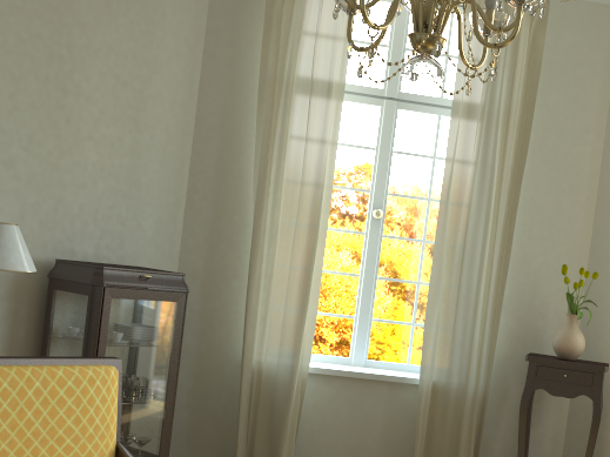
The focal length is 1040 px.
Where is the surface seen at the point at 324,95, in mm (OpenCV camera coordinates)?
(131, -828, 6642)

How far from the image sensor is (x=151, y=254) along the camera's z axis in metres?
6.62

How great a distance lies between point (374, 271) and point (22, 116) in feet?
8.15

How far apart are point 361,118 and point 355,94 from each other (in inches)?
6.5

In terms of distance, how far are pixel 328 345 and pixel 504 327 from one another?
1213 millimetres

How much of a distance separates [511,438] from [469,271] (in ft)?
3.92

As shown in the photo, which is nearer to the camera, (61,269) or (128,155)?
(61,269)

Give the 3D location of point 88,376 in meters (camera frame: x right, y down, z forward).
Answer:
(-0.81, 0.56, 4.03)

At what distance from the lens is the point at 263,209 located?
6.60m

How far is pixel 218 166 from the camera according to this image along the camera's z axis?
6.80 metres

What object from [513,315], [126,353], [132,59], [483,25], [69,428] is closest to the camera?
[483,25]

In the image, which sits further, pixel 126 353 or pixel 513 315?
pixel 513 315

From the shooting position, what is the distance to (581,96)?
6.91 meters

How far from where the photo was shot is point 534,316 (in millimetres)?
6868

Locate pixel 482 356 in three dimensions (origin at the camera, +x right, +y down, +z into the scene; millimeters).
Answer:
(1145, 827, 6640)

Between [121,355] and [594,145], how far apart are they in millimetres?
3378

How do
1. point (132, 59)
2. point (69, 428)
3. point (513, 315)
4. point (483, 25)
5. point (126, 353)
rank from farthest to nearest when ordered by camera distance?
point (513, 315) → point (132, 59) → point (126, 353) → point (69, 428) → point (483, 25)

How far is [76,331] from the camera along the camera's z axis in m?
5.78

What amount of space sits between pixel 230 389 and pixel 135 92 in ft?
6.39

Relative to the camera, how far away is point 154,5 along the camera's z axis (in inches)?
257

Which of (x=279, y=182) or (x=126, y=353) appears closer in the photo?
(x=126, y=353)

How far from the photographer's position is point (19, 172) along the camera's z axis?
593cm

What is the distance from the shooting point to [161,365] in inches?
237
